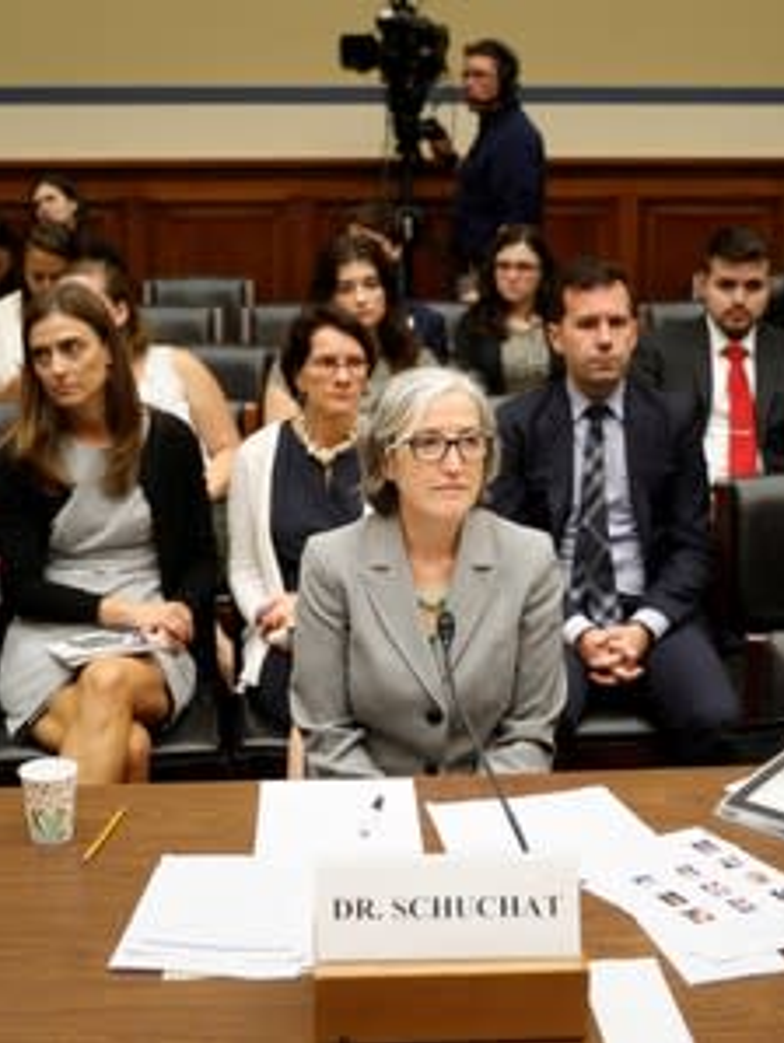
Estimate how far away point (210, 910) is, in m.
2.06
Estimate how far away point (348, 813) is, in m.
2.35
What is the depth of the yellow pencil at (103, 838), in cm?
231.4
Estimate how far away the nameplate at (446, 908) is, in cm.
177.6
